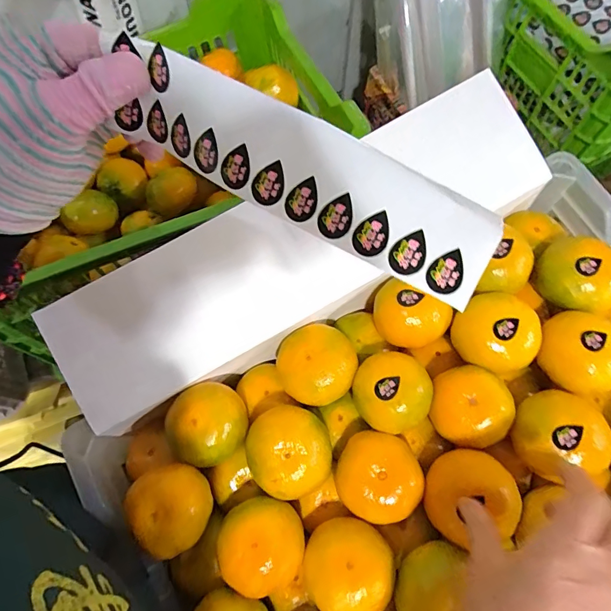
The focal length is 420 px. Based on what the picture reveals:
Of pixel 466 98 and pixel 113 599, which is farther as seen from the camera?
pixel 466 98

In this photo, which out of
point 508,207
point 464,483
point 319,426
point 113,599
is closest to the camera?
point 113,599

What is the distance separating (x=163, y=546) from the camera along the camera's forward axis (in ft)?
1.04

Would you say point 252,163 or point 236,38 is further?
point 236,38

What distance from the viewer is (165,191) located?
1.770ft

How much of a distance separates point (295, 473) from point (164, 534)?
0.11 meters

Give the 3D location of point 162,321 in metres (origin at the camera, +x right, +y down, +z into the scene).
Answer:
(-0.122, 0.014, 0.356)

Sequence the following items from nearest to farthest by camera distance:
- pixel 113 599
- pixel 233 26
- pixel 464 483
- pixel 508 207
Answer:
pixel 113 599 → pixel 464 483 → pixel 508 207 → pixel 233 26

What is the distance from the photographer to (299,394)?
357mm

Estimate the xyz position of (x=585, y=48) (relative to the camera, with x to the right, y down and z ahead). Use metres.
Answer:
(0.344, -0.316, 0.513)

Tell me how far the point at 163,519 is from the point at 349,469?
146 millimetres

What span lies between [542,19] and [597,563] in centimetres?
62.5

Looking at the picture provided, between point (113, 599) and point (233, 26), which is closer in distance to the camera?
point (113, 599)

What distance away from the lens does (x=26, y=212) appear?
0.25 metres

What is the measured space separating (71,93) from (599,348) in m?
0.39

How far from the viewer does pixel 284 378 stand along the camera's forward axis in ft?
1.18

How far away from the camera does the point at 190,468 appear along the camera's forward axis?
13.35 inches

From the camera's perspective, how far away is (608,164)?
67.7cm

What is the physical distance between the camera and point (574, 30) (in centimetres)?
51.9

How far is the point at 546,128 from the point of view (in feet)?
2.02

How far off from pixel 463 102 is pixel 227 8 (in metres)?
0.34

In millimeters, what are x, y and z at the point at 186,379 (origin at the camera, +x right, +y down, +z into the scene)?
(-100, 62, 352)

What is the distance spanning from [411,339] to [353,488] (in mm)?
132
